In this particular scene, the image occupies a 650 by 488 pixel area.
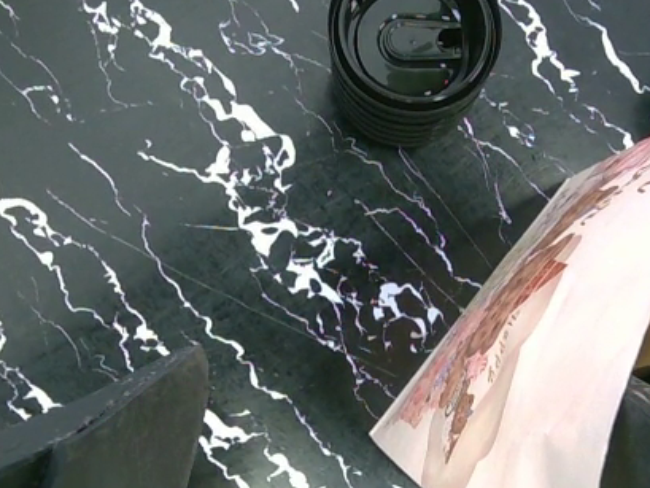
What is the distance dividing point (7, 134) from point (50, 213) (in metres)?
0.052

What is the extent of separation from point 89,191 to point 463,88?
222mm

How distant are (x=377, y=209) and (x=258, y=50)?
0.402 feet

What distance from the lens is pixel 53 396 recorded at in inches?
14.28

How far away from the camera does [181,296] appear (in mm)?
374

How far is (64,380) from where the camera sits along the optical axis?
0.364 meters

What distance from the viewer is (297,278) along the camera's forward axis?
379 mm

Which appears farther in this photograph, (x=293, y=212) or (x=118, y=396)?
(x=293, y=212)

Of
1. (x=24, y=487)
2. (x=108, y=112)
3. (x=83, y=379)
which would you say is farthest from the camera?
(x=108, y=112)

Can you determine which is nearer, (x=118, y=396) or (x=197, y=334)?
(x=118, y=396)

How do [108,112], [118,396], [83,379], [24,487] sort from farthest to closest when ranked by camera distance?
[108,112] > [83,379] > [118,396] > [24,487]

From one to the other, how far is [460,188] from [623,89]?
0.138 meters

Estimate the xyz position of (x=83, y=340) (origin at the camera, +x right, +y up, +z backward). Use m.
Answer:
(-0.137, -0.056, -0.368)

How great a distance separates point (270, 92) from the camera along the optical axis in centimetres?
39.5

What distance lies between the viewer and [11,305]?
0.369 metres

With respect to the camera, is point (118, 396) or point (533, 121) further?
point (533, 121)

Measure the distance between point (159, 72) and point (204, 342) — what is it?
16.5 cm

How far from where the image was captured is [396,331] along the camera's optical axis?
377 millimetres

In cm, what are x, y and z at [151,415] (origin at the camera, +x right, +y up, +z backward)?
(-3.2, -3.2, -11.6)

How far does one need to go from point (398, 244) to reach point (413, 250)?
11 mm

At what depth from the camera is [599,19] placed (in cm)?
41.5

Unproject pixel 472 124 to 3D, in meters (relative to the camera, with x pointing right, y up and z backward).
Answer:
(0.096, 0.077, -0.399)

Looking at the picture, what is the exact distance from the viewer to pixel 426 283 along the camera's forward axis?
382 millimetres
